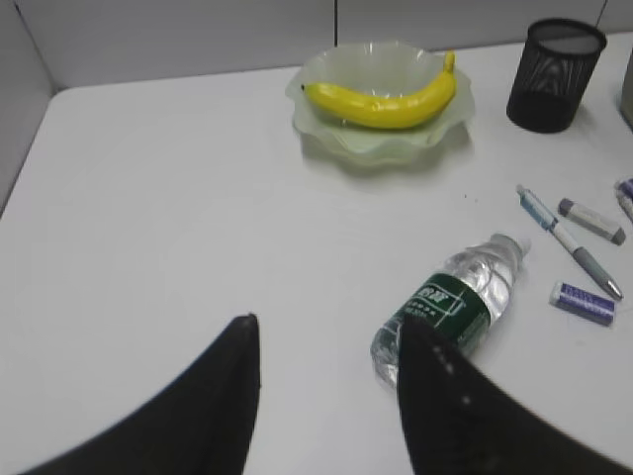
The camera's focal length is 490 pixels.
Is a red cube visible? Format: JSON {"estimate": false}
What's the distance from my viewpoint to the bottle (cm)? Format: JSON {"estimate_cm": 35.3}
